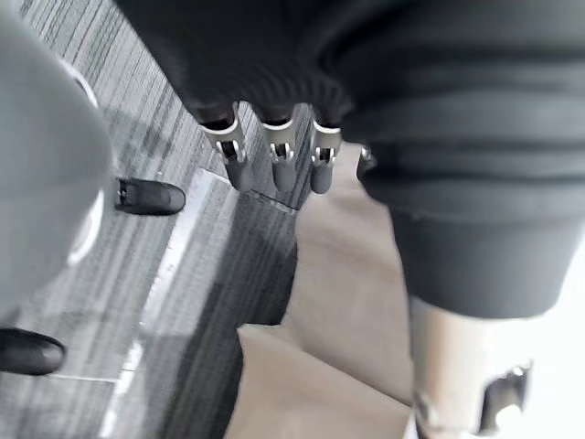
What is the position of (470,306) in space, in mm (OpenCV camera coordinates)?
(36, 17, 58)

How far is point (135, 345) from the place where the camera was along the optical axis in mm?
567

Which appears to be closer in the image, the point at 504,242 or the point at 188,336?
the point at 504,242

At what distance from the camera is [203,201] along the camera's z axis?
606mm

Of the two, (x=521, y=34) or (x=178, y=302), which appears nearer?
(x=521, y=34)

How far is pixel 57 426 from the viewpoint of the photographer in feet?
1.684

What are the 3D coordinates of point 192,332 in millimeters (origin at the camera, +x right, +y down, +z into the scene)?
(-238, 231, 613)

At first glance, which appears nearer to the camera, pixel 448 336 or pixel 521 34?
pixel 521 34

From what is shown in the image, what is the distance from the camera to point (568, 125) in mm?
44

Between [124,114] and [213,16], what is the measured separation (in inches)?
23.39

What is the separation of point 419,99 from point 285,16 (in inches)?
1.17

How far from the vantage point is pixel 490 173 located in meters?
0.048

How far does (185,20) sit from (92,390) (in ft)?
2.330

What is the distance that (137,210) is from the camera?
0.529 meters

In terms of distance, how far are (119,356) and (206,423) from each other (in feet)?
0.837

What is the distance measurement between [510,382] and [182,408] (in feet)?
2.388

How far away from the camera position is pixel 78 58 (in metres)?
0.494

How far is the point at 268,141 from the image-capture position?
0.157 m

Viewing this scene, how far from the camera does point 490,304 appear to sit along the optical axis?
5.7 centimetres

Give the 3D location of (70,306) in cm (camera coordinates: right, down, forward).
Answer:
(-42.9, 14.8, 51.8)

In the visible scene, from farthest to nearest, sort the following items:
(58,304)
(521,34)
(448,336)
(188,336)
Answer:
(188,336) > (58,304) > (448,336) > (521,34)

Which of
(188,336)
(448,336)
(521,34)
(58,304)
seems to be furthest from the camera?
(188,336)

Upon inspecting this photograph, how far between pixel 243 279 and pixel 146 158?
328mm
